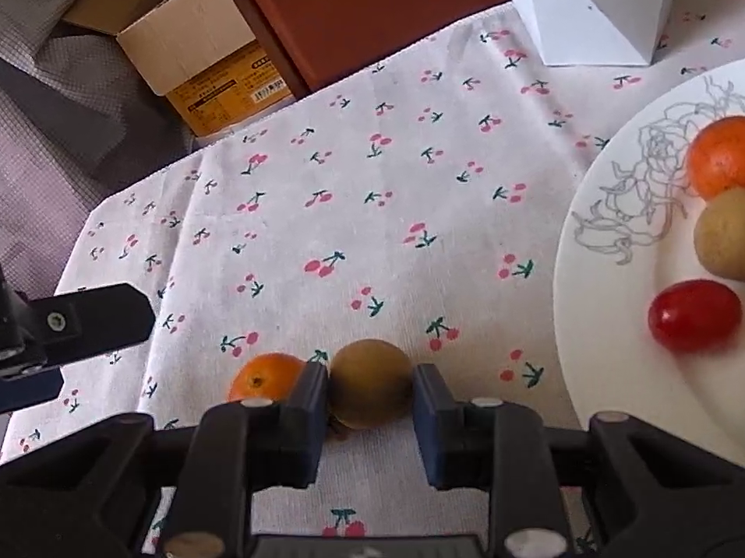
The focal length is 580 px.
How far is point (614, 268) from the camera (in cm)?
15.9
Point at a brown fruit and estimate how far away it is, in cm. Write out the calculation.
Pixel: (372, 382)
Endpoints: (369, 338), (372, 428)
Apparent size = √((372 − 369)² + (428 − 338)²) = 90 px
Actual size ≈ 2.3 cm
Depth = focal length × actual size / apparent size = 580 × 2.3 / 90 = 14.8 cm
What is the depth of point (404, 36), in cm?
32.9
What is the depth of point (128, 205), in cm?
35.3
